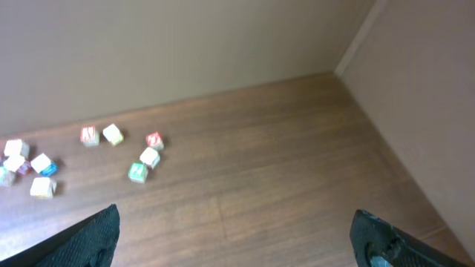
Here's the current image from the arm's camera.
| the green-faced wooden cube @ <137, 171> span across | 39 millimeters |
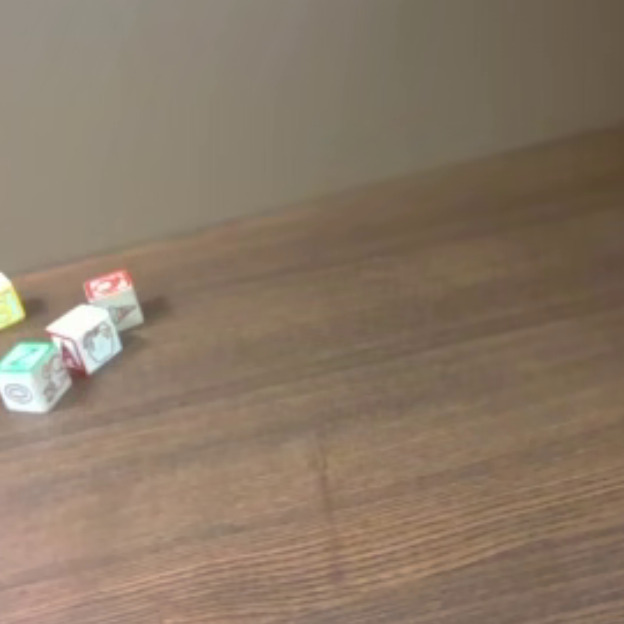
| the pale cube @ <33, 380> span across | 39 millimeters |
